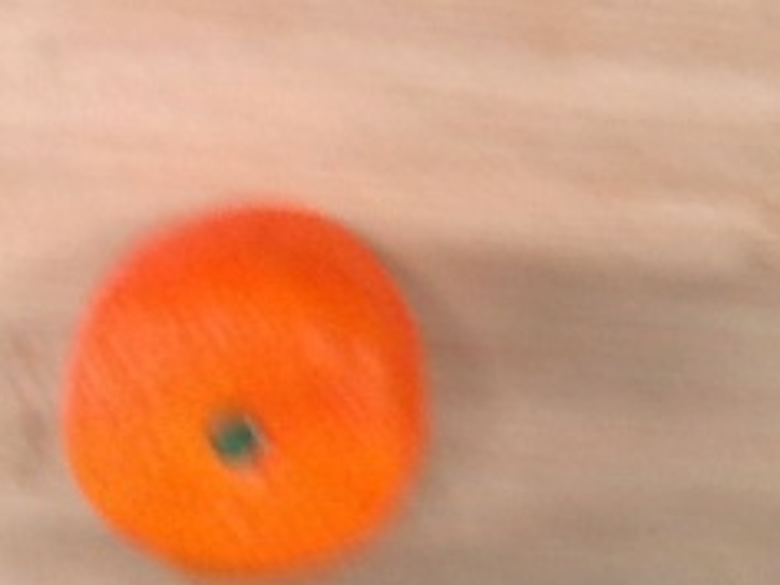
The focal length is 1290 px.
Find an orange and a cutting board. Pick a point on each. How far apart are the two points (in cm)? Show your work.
Orange: at (242, 404), depth ≈ 21.6 cm
Cutting board: at (722, 206), depth ≈ 26.1 cm
Offset across the image ≈ 10.1 cm
Depth offset = 26.1 - 21.6 = 4.5 cm
Total distance = √(offset across the image² + depth offset²) = √(10.1² + 4.5²) = 11.1 cm
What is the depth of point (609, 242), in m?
0.263
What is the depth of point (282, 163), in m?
0.261
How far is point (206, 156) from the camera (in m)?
0.261
